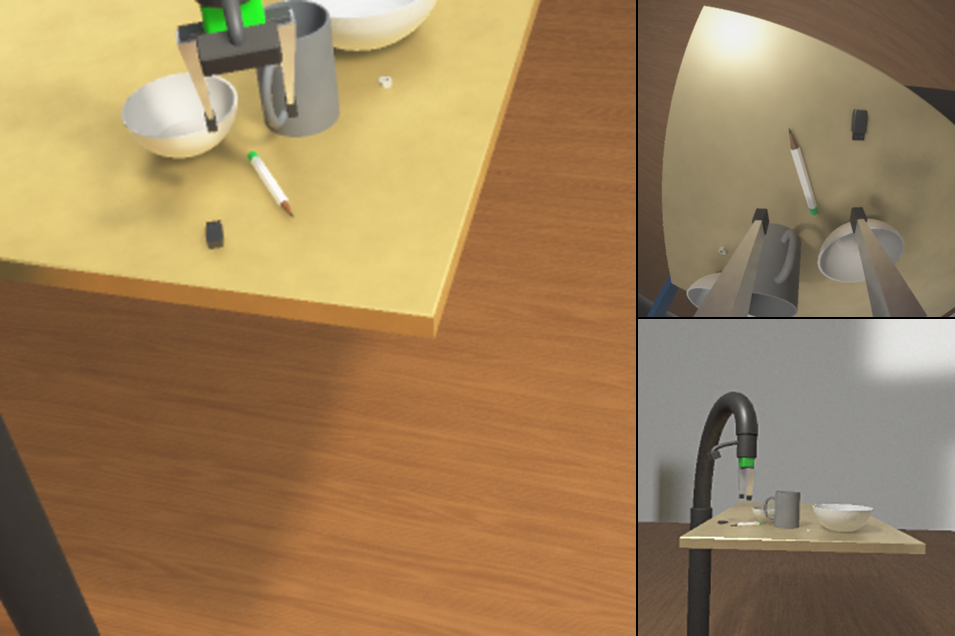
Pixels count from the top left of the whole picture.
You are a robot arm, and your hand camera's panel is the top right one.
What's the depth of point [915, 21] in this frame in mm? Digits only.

689

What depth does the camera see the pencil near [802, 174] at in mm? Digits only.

221

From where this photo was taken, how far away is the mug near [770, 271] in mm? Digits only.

188

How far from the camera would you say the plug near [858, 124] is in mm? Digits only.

195

